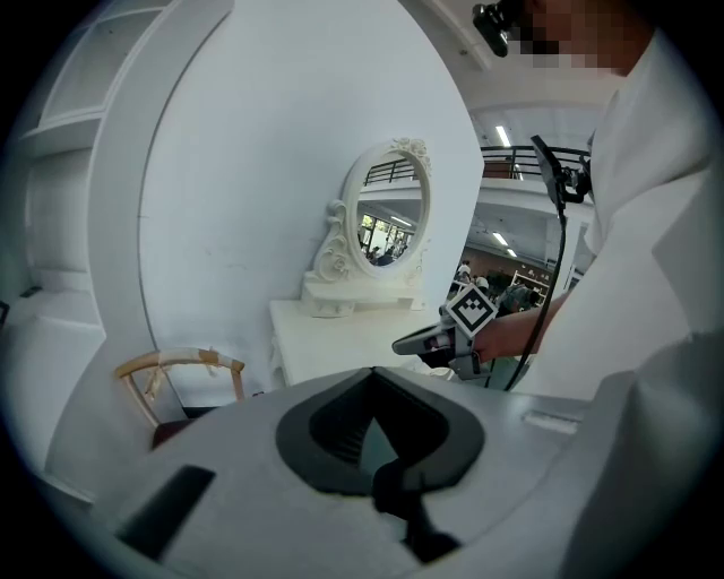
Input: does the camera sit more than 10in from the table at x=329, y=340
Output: yes
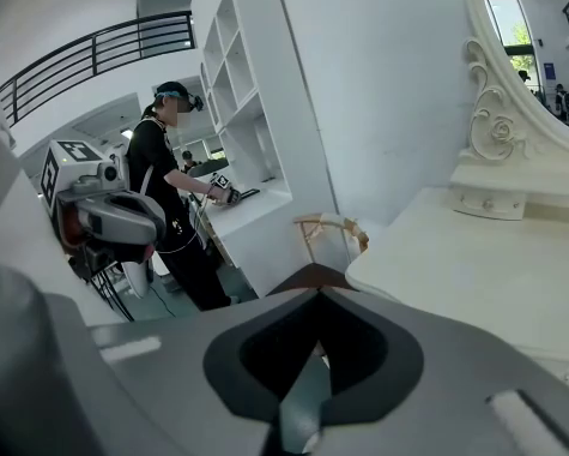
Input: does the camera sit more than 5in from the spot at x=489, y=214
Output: yes
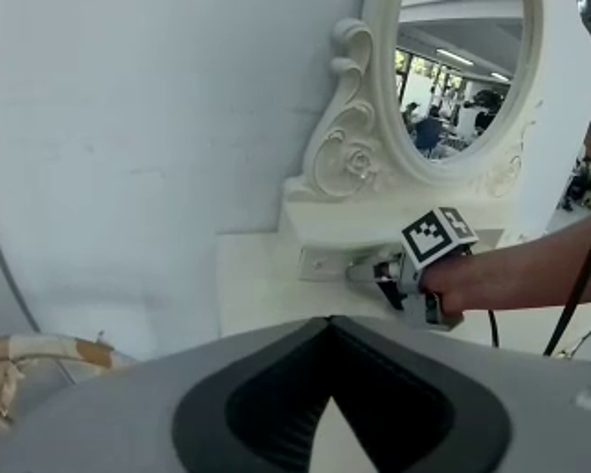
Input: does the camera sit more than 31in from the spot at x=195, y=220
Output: no
